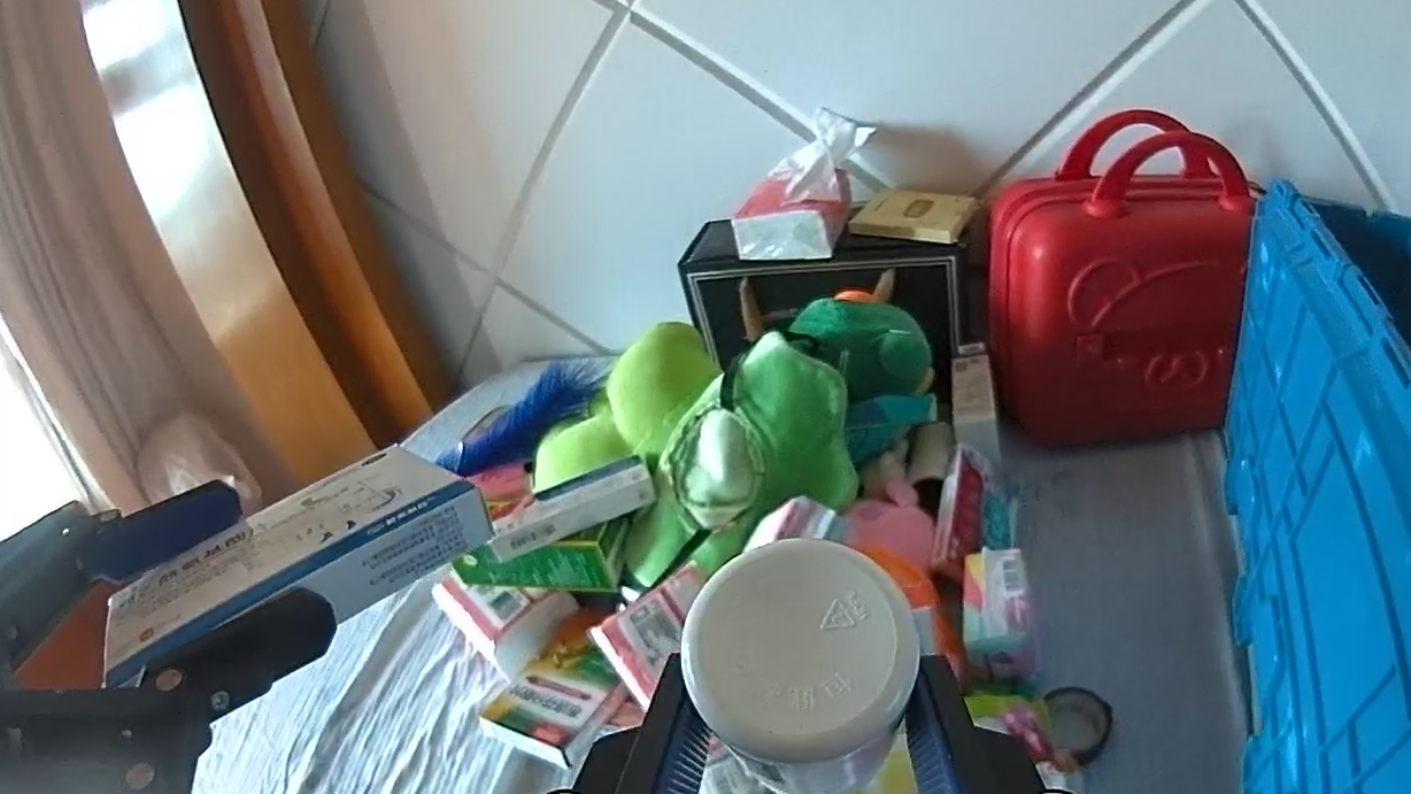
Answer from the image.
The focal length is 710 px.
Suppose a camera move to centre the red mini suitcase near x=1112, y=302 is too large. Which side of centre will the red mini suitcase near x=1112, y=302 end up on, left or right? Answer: Left
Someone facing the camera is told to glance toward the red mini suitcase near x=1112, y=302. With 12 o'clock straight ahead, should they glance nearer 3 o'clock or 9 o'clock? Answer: 9 o'clock
